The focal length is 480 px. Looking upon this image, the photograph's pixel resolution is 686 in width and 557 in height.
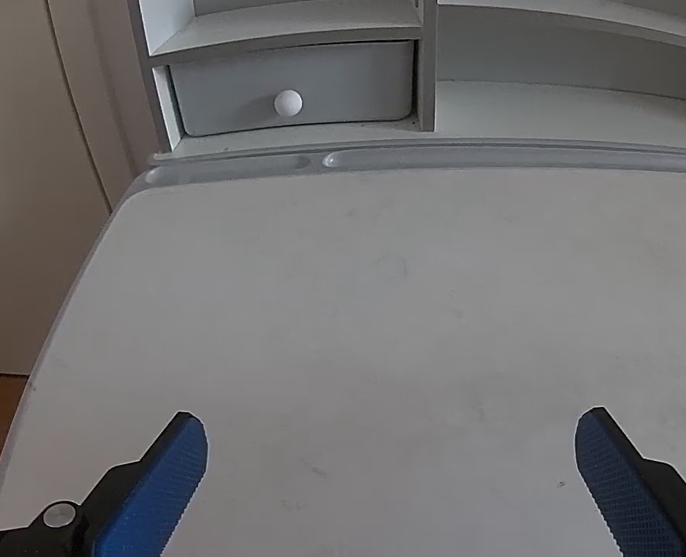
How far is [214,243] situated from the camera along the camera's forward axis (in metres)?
0.330

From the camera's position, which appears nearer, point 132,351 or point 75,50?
point 132,351

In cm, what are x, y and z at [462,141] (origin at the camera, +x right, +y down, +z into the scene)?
(10.7, -12.5, 41.1)

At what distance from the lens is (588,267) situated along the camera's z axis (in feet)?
0.941

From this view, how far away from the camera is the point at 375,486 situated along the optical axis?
0.646 ft

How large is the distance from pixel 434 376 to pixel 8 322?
3.401 ft

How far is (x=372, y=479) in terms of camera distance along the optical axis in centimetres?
20.0

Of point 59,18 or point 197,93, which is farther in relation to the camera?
point 59,18

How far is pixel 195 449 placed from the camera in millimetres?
107

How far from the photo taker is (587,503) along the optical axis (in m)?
0.177

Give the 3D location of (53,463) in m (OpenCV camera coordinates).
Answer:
(-0.158, 0.097, 0.208)

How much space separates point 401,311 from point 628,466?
0.198m

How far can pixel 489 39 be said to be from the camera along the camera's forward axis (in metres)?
0.495

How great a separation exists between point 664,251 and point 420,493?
0.254 m

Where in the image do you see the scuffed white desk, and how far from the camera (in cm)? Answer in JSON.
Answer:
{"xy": [462, 324], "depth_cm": 26.1}

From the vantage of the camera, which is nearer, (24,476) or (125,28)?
(24,476)

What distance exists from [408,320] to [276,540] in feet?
0.458

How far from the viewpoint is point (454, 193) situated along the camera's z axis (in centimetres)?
35.4
